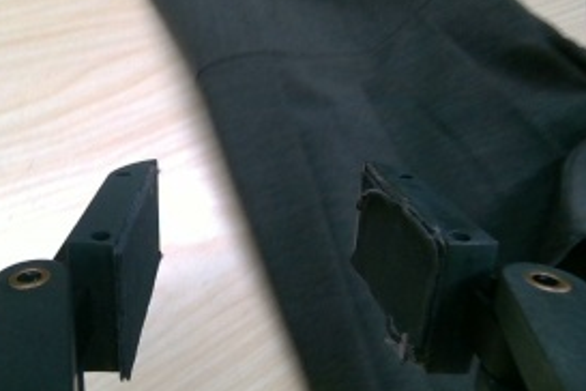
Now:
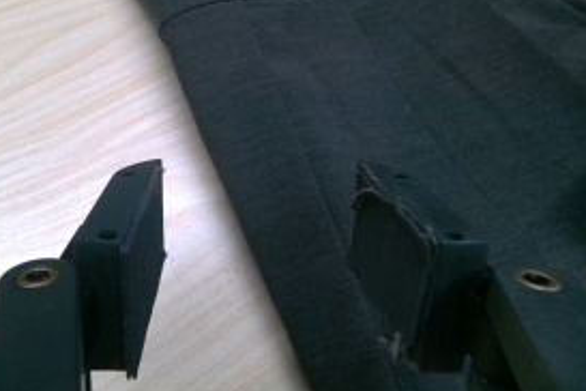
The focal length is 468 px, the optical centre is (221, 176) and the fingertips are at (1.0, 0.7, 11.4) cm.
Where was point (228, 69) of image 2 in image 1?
[257, 119]
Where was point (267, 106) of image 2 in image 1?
[289, 155]
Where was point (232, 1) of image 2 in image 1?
[263, 54]
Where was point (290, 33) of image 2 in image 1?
[311, 91]
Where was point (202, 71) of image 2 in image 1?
[235, 119]
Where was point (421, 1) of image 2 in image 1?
[425, 70]
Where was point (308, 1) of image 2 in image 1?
[327, 64]
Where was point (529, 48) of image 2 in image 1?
[519, 117]
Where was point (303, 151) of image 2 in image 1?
[319, 199]
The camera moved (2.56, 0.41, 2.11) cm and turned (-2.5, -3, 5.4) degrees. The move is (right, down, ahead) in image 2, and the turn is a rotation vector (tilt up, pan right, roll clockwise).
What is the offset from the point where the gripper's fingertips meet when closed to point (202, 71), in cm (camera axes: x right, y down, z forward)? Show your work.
Same point in image 1: (235, 119)
Lens distortion: small
Corrected for the turn = (235, 119) rotated by (2.5, 3, -5.4) degrees = (253, 96)
Disparity in x = 253 − 202 = 51 px
Pixels from centre = 253 − 221 = 32 px
Depth = (focal length × move right − pixels from centre × move ahead) ÷ disparity = (468 × 2.56 − 32 × 2.11) ÷ 51 = (1198.08 − 67.52) ÷ 51 = 1130.56 ÷ 51 = 22.2 cm
Right of the camera = (x − centre x) × depth ÷ focal length = (202 − 221) × 22.2 ÷ 468 = -0.9 cm
Down from the camera = (y − centre y) × depth ÷ focal length = (71 − 176) × 22.2 ÷ 468 = -5.0 cm
From the fingertips = (right, down, depth) − fingertips = (-0.9, -5.0, 22.2) − (1.0, 0.7, 11.4) = (-1.9, -5.7, 10.8) cm
Between the fingers? no
